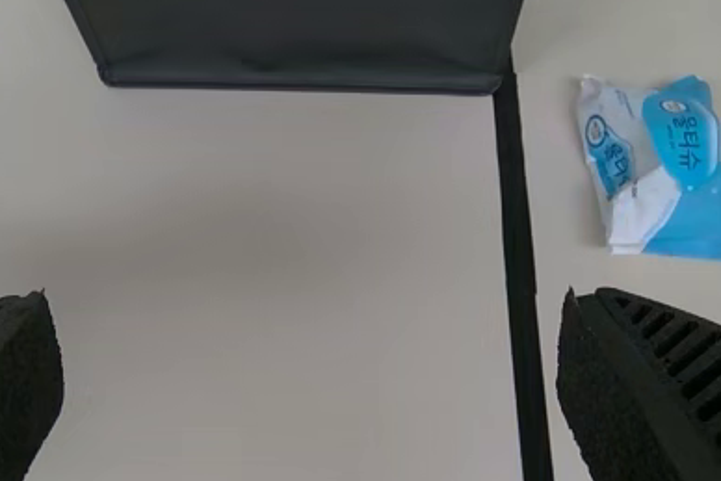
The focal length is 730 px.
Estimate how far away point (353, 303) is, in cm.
46.8
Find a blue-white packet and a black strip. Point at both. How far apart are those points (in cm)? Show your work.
Blue-white packet: pixel (668, 195), depth: about 44.9 cm
Black strip: pixel (536, 461), depth: about 42.6 cm
Gap across the image: about 18.0 cm
Depth gap = 44.9 - 42.6 = 2.3 cm
Distance = sqrt(gap across the image^2 + depth gap^2) = sqrt(18.0^2 + 2.3^2) = 18.1 cm
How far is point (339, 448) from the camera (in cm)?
42.9
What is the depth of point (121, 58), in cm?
52.3
